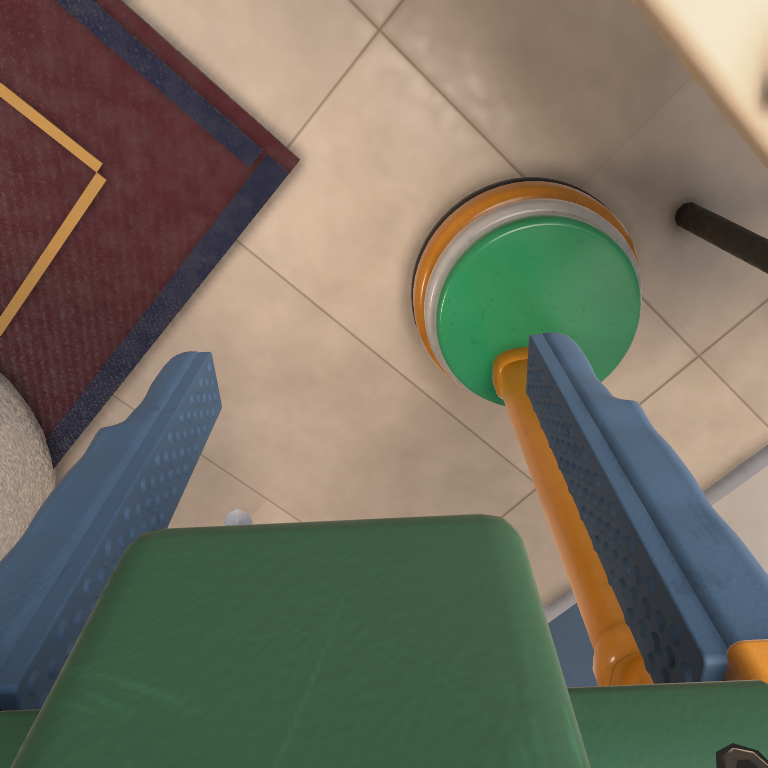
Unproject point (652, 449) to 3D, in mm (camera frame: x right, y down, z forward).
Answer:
(47, 12, 113)

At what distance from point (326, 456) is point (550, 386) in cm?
134.0

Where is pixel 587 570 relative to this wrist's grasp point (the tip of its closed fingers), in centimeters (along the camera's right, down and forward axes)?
(21.3, 19.5, 49.2)

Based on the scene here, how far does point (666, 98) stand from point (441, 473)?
0.872m

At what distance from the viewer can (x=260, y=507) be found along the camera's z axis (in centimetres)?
152.6

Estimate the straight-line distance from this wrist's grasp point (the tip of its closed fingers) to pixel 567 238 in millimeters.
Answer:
947

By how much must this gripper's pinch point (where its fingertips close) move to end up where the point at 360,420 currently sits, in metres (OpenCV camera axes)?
(-0.049, 0.084, 1.251)

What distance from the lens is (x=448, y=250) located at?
3.592 ft

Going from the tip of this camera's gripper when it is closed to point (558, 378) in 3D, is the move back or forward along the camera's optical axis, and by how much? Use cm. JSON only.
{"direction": "back", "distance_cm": 2.8}

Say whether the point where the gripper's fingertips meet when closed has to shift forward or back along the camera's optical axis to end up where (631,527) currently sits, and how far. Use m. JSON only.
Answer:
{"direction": "back", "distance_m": 0.072}

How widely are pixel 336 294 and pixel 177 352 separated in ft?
1.179

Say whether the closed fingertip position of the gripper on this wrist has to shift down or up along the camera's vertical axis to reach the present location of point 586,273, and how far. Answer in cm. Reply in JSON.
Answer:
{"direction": "up", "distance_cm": 18.0}

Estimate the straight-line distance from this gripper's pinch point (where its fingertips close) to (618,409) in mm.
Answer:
66

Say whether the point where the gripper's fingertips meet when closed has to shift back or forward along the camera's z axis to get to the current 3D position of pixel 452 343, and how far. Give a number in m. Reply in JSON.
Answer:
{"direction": "forward", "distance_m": 0.950}

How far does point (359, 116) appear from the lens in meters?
1.137

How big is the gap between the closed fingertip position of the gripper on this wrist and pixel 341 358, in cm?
118.6

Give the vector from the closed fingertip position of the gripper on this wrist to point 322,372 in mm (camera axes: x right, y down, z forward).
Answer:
(-127, -21, 1197)

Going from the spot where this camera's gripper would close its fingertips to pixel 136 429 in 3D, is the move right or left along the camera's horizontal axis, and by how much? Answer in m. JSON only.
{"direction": "left", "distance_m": 0.046}

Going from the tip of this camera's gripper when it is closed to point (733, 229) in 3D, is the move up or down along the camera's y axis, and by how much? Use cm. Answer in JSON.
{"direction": "up", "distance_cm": 24.6}

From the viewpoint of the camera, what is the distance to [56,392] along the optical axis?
4.485ft
